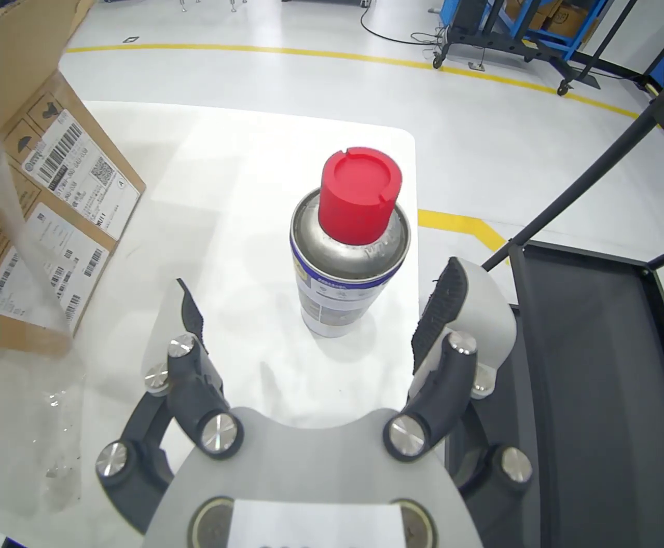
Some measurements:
Q: From where this photo was taken, how far away is the point at (568, 179)? Roughly is fine.
A: Its depth is about 122 cm.
Q: Which is farther from the spot the photo was taken from, the point at (414, 283) or the point at (276, 97)?
A: the point at (276, 97)
Q: Of the two, the point at (419, 147) and the point at (534, 93), which is closest to the camera?
A: The point at (419, 147) is closer.
